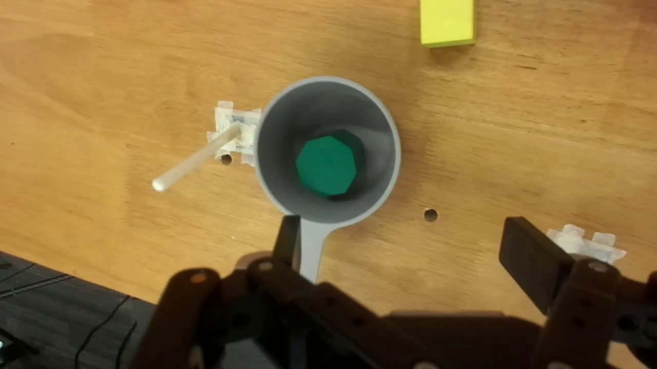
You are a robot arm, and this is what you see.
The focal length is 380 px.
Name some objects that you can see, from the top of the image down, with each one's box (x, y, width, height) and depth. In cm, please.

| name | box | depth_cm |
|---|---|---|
| yellow block | [420, 0, 55, 48] | 20.8 |
| gray cup with handle | [254, 76, 147, 206] | 24.3 |
| white stick | [152, 124, 89, 68] | 19.5 |
| green octagonal block | [296, 130, 68, 67] | 23.0 |

